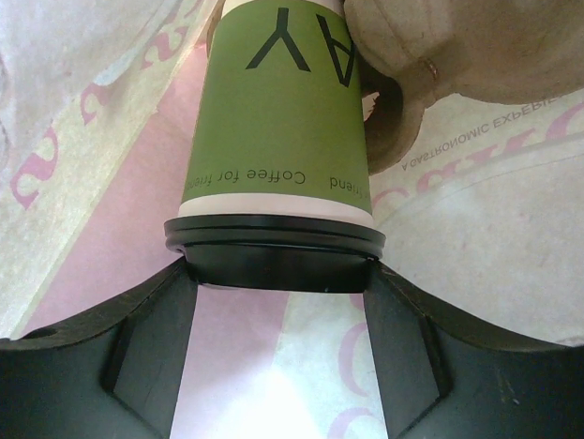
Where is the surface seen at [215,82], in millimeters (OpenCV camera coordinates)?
(-29, -52, 140)

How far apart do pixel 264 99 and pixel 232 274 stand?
6.0 centimetres

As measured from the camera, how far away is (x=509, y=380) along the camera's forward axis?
53 millimetres

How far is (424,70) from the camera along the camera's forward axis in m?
0.150

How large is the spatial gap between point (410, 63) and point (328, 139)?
0.054 m

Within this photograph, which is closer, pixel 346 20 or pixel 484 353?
pixel 484 353

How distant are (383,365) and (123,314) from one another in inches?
3.08

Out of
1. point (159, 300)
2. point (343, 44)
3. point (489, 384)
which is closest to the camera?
point (489, 384)

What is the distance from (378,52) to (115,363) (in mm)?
140

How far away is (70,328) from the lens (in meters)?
0.072

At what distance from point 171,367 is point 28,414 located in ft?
0.189

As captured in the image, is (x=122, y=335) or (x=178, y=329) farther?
(x=178, y=329)

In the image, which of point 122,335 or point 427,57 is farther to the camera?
point 427,57

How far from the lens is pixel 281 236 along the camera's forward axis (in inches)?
4.34

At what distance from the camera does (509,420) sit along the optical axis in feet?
0.188

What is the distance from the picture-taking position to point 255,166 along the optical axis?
0.390ft

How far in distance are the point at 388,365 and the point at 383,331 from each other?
1.0 centimetres

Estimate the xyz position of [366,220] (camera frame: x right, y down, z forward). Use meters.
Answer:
(0.026, 0.000, 0.130)

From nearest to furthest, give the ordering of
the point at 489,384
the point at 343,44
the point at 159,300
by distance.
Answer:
the point at 489,384, the point at 159,300, the point at 343,44

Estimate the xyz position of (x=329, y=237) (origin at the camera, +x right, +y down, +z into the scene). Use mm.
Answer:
(12, 6, 114)

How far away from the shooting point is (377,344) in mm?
123

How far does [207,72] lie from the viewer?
0.491 ft

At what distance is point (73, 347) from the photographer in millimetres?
58
